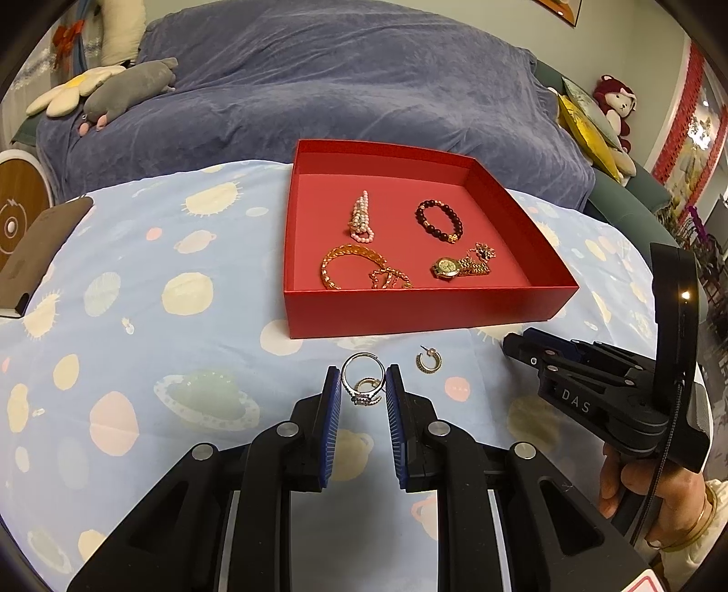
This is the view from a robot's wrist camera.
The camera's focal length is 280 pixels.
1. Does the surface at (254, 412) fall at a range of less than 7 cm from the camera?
no
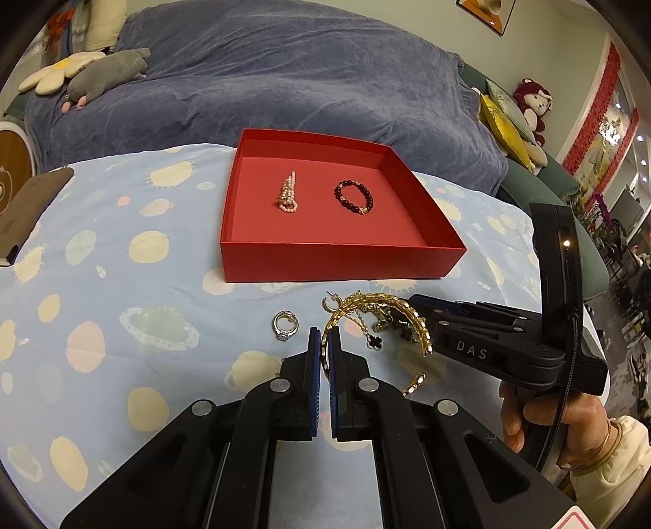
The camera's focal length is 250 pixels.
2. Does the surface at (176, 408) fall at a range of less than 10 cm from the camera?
no
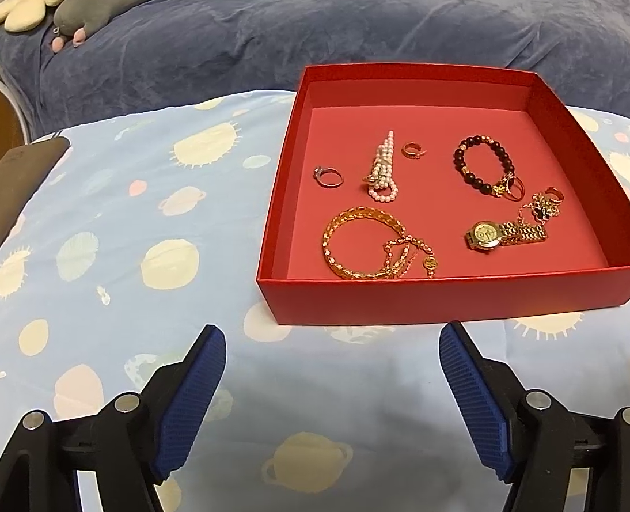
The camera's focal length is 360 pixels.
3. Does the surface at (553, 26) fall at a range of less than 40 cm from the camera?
no
